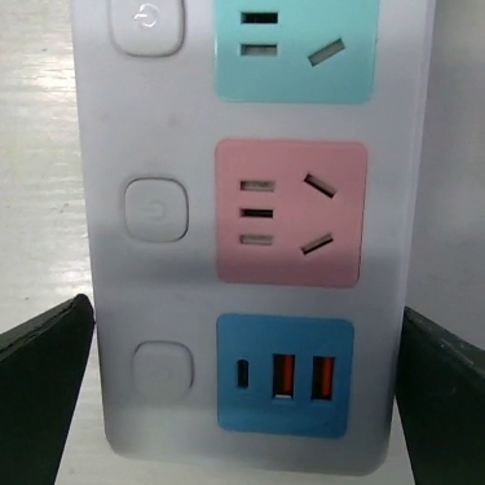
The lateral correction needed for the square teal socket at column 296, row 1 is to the right.
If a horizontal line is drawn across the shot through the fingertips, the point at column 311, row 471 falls below it.
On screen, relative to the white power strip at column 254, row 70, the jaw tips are lower.
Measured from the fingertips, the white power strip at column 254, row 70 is 7.2 centimetres away.
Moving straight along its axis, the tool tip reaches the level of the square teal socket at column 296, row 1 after 2.0 centimetres.
